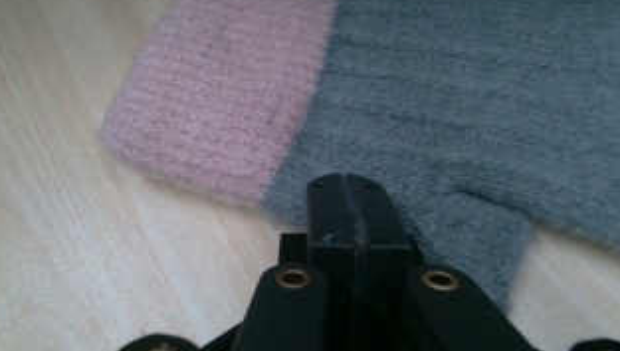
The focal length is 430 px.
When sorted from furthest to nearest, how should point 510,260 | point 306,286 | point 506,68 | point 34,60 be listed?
1. point 34,60
2. point 506,68
3. point 510,260
4. point 306,286

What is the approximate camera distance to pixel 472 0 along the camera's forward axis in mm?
135

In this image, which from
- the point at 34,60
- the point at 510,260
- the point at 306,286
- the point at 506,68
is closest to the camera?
the point at 306,286

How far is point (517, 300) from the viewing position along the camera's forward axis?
3.80 inches

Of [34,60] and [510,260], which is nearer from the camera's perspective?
[510,260]

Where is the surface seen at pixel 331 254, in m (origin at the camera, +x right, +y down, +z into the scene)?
(0.004, 0.013, 0.072)

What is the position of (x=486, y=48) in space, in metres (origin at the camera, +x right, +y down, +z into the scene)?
(0.049, -0.035, 0.121)

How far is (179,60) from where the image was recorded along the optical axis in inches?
5.12

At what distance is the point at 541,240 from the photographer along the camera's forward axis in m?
0.094

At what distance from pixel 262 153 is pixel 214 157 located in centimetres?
1.2

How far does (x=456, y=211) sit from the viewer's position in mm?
94

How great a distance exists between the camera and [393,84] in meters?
0.117

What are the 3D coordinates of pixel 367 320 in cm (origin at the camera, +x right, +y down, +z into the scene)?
(1.0, 2.5, 7.4)

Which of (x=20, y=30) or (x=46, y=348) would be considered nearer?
(x=46, y=348)

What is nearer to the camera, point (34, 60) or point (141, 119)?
point (141, 119)

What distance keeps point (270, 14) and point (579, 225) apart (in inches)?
4.23

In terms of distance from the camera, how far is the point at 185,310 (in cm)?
11.0

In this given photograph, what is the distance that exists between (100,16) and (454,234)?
0.494 ft

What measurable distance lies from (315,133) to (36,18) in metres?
0.132

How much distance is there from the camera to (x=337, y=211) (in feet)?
0.271

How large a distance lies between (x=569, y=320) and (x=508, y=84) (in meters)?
0.059

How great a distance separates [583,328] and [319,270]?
0.239 feet

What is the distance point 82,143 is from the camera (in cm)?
13.6
